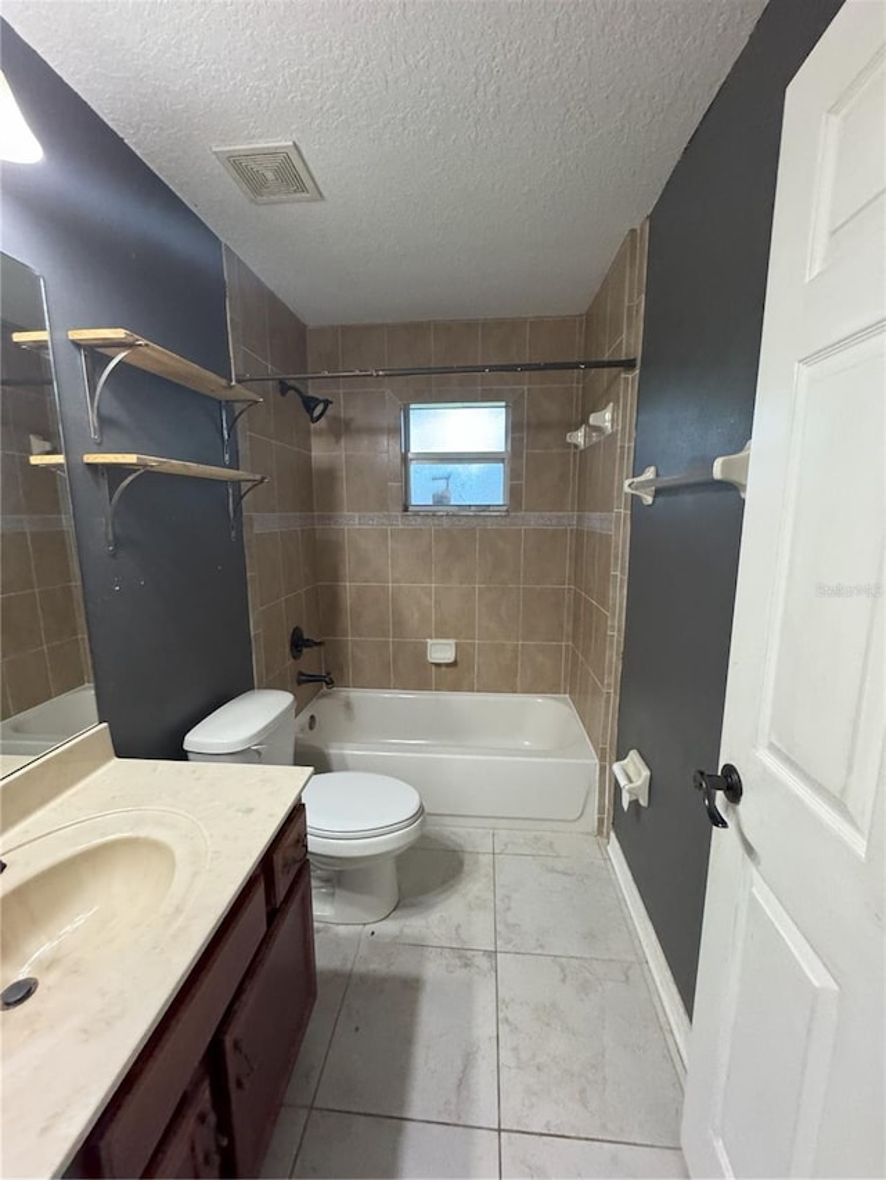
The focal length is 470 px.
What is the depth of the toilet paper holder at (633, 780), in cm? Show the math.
Edge pixels: (630, 750), (645, 808)
True span ≈ 20.4 cm
Span in pixels = √((645 - 630)² + (808 - 750)²) = 60 px
Distance = focal length · true span / span in pixels = 470 · 20.4 / 60 = 159.8 cm
